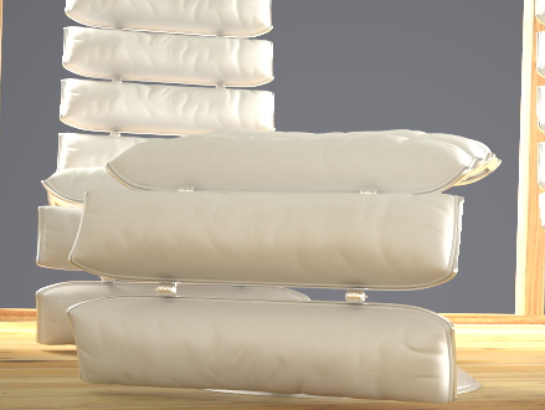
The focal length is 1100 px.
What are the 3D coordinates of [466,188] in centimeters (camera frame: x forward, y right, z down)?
(381, 68, -6)

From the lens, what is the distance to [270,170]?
1.65 meters

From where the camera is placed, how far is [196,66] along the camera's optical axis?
305 cm

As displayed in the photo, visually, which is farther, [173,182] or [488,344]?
[488,344]

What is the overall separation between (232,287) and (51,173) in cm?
120

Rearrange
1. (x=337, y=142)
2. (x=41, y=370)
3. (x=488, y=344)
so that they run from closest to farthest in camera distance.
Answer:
(x=337, y=142), (x=41, y=370), (x=488, y=344)

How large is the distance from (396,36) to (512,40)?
45cm

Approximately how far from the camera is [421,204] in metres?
1.48

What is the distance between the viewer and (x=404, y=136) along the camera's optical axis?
1.77 meters

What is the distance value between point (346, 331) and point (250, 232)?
0.63 ft

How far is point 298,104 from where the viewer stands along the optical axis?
3.64 metres

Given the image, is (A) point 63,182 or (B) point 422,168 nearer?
(B) point 422,168

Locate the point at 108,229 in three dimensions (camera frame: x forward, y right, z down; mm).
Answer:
(1590, -232, 35)

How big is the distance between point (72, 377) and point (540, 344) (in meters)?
1.45

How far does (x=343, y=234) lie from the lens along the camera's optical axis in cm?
148

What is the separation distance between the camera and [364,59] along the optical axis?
372 cm

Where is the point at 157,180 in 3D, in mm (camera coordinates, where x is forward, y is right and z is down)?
(1705, -175, -36)

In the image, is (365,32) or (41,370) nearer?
(41,370)

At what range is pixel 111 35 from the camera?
9.93ft

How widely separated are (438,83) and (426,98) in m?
0.07

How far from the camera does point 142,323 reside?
1.57m

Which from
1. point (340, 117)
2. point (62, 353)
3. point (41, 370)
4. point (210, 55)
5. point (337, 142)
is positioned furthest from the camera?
point (340, 117)

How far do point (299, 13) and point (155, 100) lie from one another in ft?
2.83
